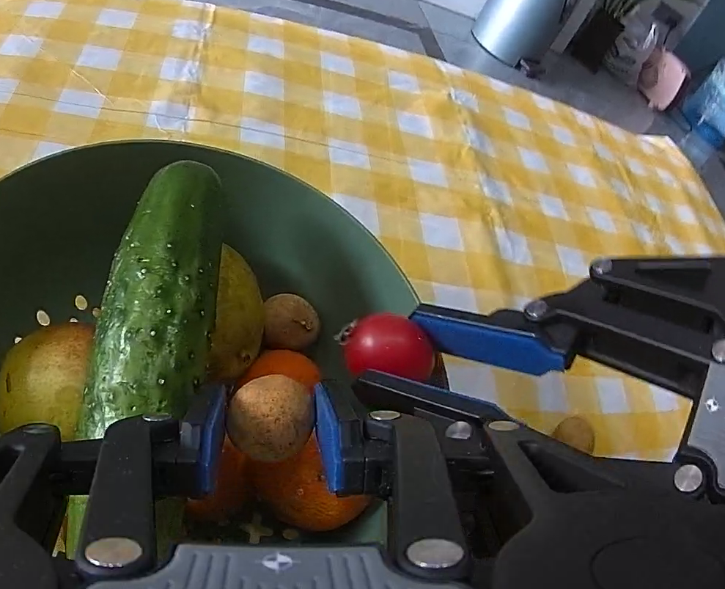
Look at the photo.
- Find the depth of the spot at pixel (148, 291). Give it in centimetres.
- Roughly 15.5 cm from the viewpoint.
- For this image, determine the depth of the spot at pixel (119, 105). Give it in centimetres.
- I'd say 31.6 cm.
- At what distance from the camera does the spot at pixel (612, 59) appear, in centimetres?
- Somewhere near 186.9 cm.
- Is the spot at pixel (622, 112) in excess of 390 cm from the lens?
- no
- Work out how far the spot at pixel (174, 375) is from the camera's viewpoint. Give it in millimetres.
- The depth is 150 mm.
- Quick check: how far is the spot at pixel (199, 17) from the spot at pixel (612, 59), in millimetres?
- Looks like 1982 mm.
